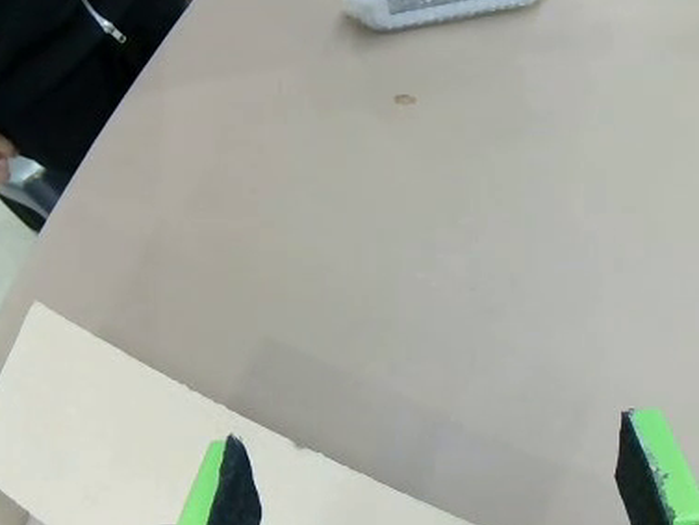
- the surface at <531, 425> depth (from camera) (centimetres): 43.6
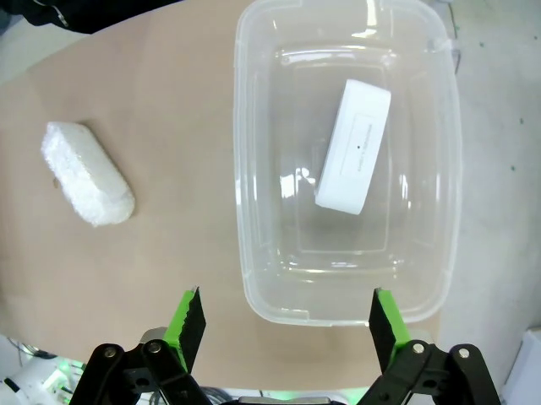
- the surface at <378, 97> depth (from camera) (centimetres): 27.8
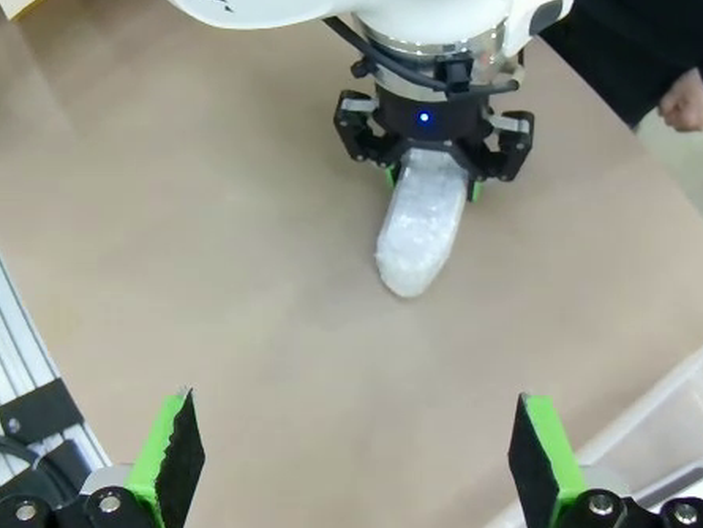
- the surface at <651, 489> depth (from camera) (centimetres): 43.9
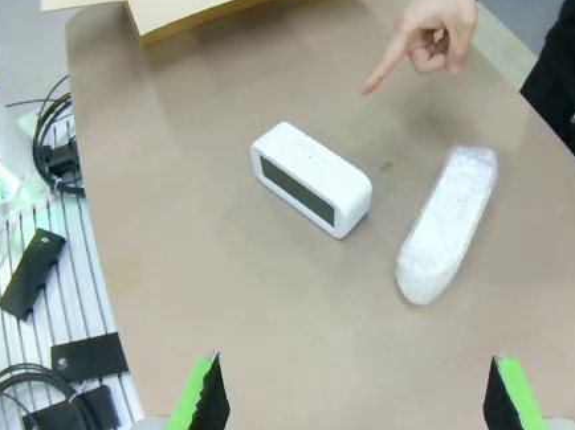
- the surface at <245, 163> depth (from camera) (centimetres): 58.6
